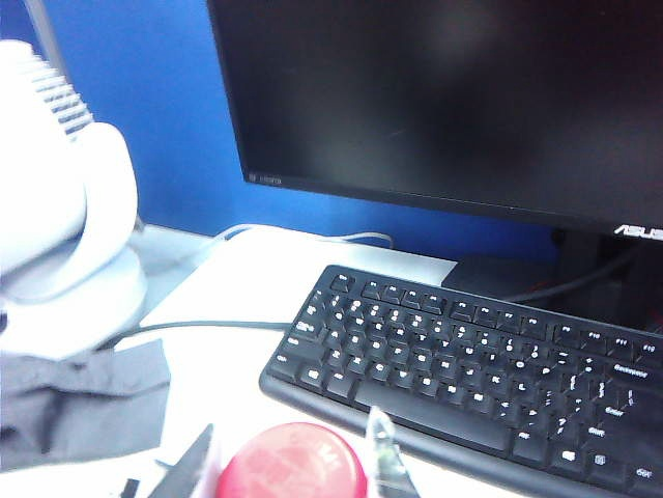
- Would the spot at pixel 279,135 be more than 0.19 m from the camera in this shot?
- yes
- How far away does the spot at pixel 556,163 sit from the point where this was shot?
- 0.308 m
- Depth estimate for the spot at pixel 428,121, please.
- 0.325 m
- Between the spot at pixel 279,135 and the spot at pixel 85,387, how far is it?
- 0.252 m
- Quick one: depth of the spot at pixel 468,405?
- 0.344 m
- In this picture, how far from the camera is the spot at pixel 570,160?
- 0.304 m
